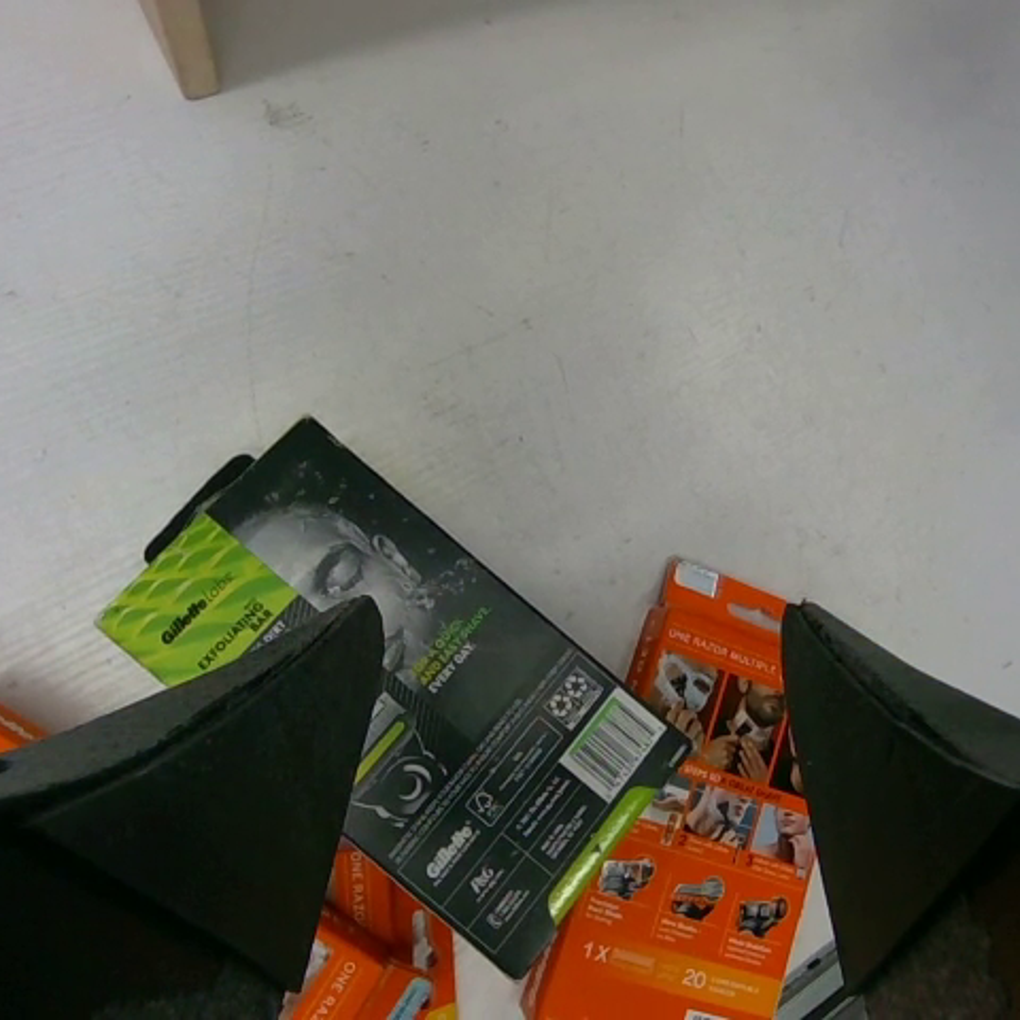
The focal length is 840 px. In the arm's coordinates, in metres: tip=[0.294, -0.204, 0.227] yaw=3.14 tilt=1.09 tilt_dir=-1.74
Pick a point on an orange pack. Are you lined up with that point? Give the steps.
Orange pack: at (681, 933)
Spot straight below the gripper: (476, 638)
Gap right in the picture ~ 0.091 m
Gap up in the picture ~ -0.116 m
Picture right, in the arm's axes = (cos(yaw), sin(yaw)) = (cos(3.14), sin(3.14)) = (-1.000, 0.002)
Picture up, in the arm's axes = (-sin(yaw), cos(yaw)) = (-0.002, -1.000)
Move = gap right * picture right + gap up * picture up = 0.091 * (-1.000, 0.002) + (-0.116) * (-0.002, -1.000) = (-0.091, 0.116) m
Target = tip + move = (0.294, -0.204) + (-0.091, 0.116) = (0.203, -0.088) m
Length of the move = sqrt((-0.091)**2 + 0.116**2) = 0.147 m
Lined up (within 0.02 m)? 0.147 >= 0.02, so no
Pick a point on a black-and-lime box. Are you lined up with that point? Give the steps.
Black-and-lime box: at (511, 759)
Spot straight below the gripper: (476, 638)
Gap right in the picture ~ 0.012 m
Gap up in the picture ~ -0.040 m
Picture right, in the arm's axes = (cos(yaw), sin(yaw)) = (cos(3.14), sin(3.14)) = (-1.000, 0.002)
Picture up, in the arm's axes = (-sin(yaw), cos(yaw)) = (-0.002, -1.000)
Move = gap right * picture right + gap up * picture up = 0.012 * (-1.000, 0.002) + (-0.040) * (-0.002, -1.000) = (-0.012, 0.040) m
Target = tip + move = (0.294, -0.204) + (-0.012, 0.040) = (0.282, -0.164) m
Length of the move = sqrt((-0.012)**2 + 0.040**2) = 0.042 m
Lined up (within 0.02 m)? 0.042 >= 0.02, so no
